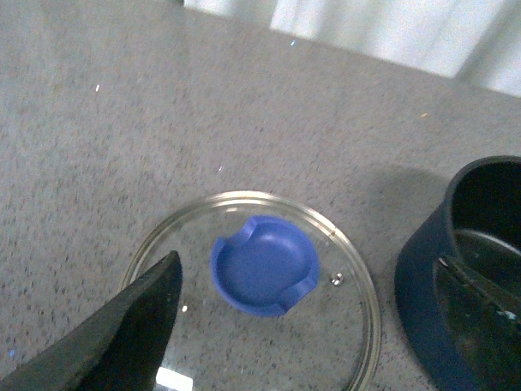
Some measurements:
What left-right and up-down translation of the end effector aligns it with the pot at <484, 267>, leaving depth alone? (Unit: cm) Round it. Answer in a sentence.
Move 16 cm to the right and 12 cm down.
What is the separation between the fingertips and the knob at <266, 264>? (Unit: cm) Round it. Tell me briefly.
9 cm in a straight line.
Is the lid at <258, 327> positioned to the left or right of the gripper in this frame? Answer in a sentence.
The answer is left.
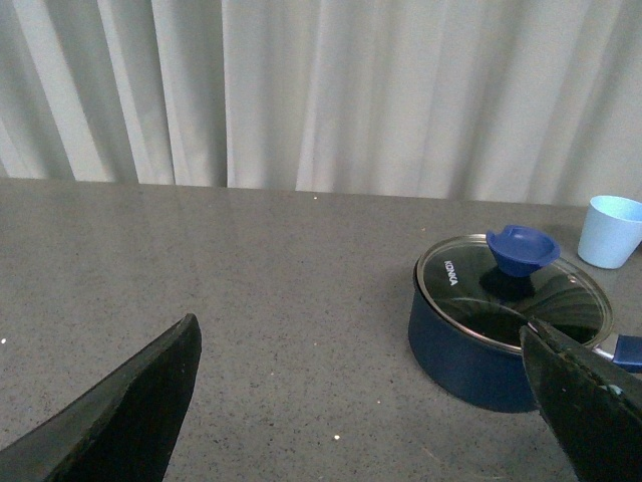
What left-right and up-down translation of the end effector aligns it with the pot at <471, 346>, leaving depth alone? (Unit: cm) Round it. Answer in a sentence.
Move 11 cm to the right and 16 cm down.
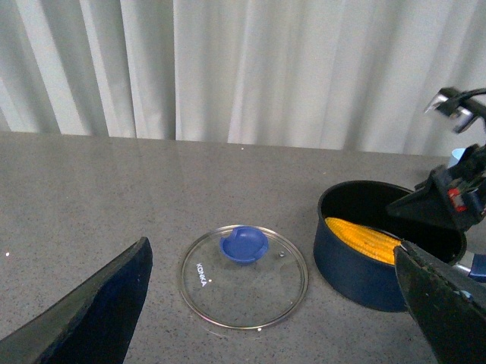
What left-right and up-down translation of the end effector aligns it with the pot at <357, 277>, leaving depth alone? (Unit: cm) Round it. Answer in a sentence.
Move 12 cm to the right and 19 cm down.
